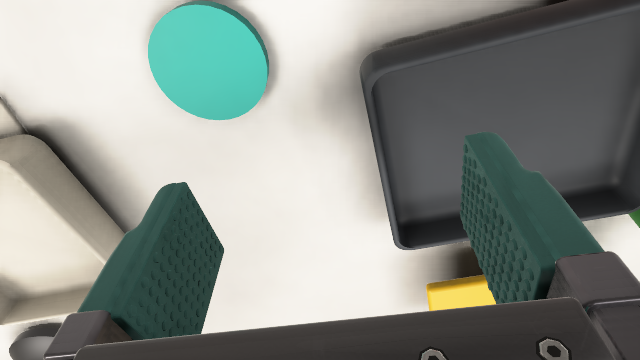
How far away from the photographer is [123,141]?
0.675 feet

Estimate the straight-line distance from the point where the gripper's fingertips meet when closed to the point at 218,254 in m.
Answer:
0.05

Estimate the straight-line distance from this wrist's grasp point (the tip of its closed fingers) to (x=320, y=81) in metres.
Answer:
0.08

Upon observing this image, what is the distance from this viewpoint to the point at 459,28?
167mm

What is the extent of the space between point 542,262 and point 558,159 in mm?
161

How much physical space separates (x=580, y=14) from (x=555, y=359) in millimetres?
140

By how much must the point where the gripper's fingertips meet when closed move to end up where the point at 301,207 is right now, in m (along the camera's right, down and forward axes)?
(-0.015, 0.011, 0.106)

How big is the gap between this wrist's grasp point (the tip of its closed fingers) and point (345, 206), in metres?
0.11

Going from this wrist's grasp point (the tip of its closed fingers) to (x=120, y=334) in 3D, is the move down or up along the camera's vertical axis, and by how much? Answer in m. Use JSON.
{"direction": "down", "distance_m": 0.031}

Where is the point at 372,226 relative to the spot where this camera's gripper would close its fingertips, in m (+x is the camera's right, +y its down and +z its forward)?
(0.034, 0.025, 0.118)

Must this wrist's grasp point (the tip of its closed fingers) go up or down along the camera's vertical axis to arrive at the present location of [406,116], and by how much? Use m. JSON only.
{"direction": "up", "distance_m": 0.040}

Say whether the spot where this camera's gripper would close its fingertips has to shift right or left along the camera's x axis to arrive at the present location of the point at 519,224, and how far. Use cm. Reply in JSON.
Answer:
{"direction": "right", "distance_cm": 4.3}

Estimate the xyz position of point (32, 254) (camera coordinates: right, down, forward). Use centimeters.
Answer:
(-20.6, 5.3, 25.5)

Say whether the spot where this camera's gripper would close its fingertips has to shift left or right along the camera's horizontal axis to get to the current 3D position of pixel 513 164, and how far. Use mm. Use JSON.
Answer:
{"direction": "right", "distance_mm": 50}

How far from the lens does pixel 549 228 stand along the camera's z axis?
0.257ft

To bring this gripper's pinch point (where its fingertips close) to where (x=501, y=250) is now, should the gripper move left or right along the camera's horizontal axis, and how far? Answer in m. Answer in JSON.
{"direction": "right", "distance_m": 0.044}

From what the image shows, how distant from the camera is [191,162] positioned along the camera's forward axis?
215 millimetres

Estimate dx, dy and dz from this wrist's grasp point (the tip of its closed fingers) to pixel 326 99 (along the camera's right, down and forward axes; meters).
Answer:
(0.000, -0.050, 0.058)

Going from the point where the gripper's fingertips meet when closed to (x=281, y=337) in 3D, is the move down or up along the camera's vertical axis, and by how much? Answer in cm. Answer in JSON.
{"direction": "down", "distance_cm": 2.1}

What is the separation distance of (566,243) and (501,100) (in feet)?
0.41
